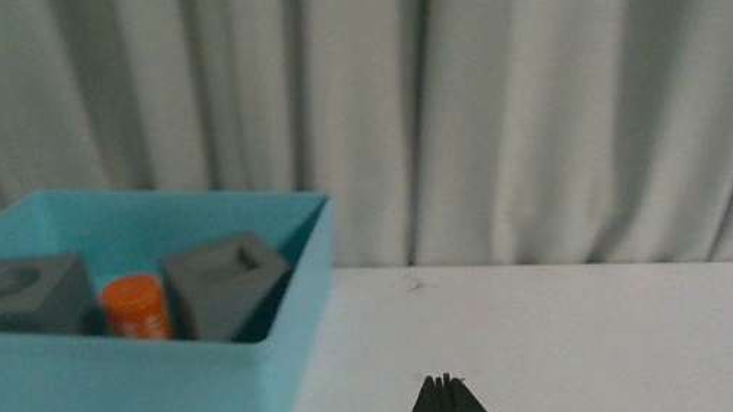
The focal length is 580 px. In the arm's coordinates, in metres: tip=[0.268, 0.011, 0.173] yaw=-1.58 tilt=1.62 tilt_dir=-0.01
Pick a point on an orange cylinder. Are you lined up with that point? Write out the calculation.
Orange cylinder: pixel (132, 300)
Where the gripper would land if lowered straight down: below the picture
Error right in the picture ≈ -0.200 m
Error up in the picture ≈ 0.302 m
Picture right, in the arm's axes = (cos(yaw), sin(yaw)) = (cos(-1.58), sin(-1.58)) = (-0.009, -1.000)
Picture up, in the arm's axes = (-sin(yaw), cos(yaw)) = (1.000, -0.009)
Move = error right * picture right + error up * picture up = -0.200 * (-0.009, -1.000) + 0.302 * (1.000, -0.009) = (0.304, 0.197) m
Goal = tip + move = (0.268, 0.011) + (0.304, 0.197) = (0.572, 0.208) m
Distance to move = sqrt(0.304^2 + 0.197^2) = 0.362 m
Lined up (within 0.02 m)? 0.362 >= 0.02, so no
